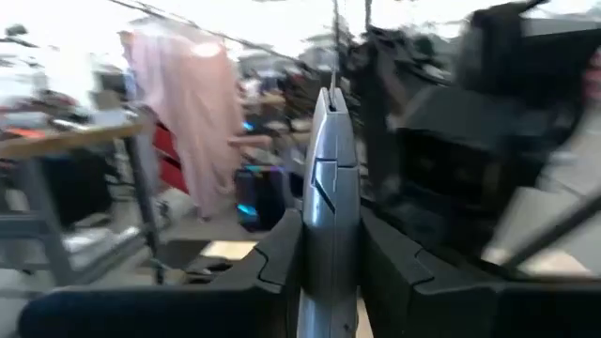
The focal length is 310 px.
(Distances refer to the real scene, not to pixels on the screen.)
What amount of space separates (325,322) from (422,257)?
3.8cm

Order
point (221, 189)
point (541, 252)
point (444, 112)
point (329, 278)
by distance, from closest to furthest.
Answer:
1. point (329, 278)
2. point (444, 112)
3. point (541, 252)
4. point (221, 189)

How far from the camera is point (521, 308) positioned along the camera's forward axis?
3.7cm

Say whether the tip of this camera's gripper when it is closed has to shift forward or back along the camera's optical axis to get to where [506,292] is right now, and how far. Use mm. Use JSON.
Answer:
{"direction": "back", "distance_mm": 71}

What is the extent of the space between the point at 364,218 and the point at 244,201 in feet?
8.793

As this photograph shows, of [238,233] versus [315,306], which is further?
[238,233]

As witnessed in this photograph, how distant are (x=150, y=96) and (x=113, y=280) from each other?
1.516 metres

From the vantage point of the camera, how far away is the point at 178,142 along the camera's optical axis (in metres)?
2.793

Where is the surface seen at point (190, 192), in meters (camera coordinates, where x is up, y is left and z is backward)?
(-0.197, 1.101, -2.963)

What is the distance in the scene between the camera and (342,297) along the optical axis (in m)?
0.089

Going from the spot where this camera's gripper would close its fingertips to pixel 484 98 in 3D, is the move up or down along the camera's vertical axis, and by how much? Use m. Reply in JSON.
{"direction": "up", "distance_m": 0.061}

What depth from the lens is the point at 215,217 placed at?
10.027 ft

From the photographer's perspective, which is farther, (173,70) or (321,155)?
(173,70)

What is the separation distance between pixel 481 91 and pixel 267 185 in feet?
7.846

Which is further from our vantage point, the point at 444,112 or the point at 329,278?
the point at 444,112

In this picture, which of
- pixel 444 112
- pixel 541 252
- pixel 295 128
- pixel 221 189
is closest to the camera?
pixel 444 112

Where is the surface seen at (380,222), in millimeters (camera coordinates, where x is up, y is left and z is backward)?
(-16, -24, -94)

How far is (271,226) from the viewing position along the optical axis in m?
2.597

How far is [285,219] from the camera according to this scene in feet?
0.319

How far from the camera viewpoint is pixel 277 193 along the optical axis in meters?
2.495

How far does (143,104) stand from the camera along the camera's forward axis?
265.8cm

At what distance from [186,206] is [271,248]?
3.519 m

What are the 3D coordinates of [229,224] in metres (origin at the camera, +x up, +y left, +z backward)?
(-0.495, 0.683, -2.834)

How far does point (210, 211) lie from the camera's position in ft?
10.211

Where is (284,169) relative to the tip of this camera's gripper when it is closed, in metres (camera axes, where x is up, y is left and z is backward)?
(0.038, 0.158, -2.291)

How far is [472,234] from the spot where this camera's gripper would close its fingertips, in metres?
0.104

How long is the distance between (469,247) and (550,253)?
570 millimetres
